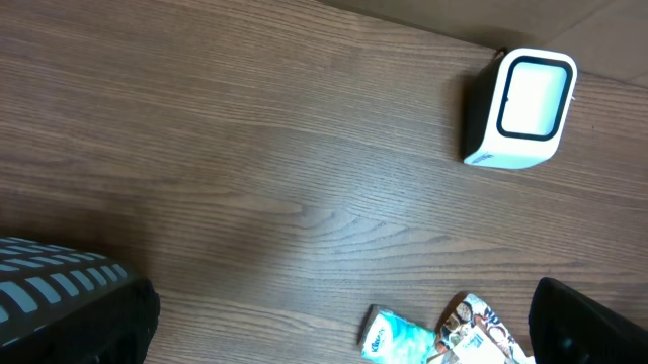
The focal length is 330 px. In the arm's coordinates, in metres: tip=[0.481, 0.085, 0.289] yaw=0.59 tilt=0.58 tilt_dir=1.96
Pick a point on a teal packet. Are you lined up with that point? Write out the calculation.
Teal packet: pixel (397, 343)
Going straight down, the gripper lands at: (291, 238)
Error right in the picture ~ 0.117 m
Error up in the picture ~ -0.112 m
Picture right, in the arm's axes = (cos(yaw), sin(yaw)) = (cos(0.59), sin(0.59)) = (0.831, 0.556)
Picture up, in the arm's axes = (-sin(yaw), cos(yaw)) = (-0.556, 0.831)
Move = error right * picture right + error up * picture up = 0.117 * (0.831, 0.556) + (-0.112) * (-0.556, 0.831) = (0.159, -0.028) m
Goal = tip + move = (0.481, 0.085) + (0.159, -0.028) = (0.640, 0.057) m
Distance to move = sqrt(0.159**2 + (-0.028)**2) = 0.161 m
Lined up (within 0.02 m)? 0.161 >= 0.02, so no
